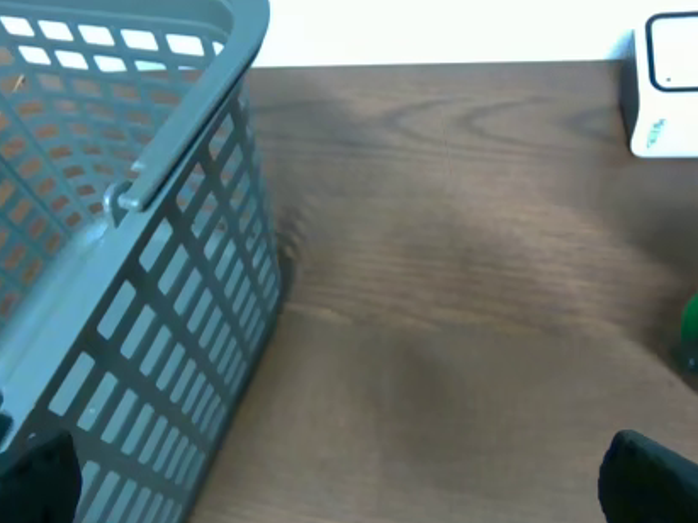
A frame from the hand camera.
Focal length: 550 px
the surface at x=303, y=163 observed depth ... 0.601 meters
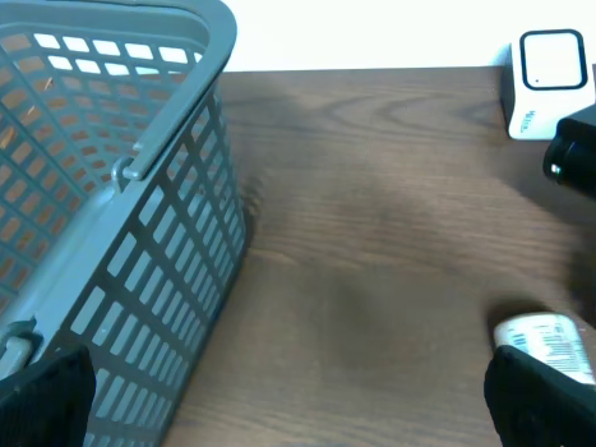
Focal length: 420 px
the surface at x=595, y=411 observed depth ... 0.067 meters
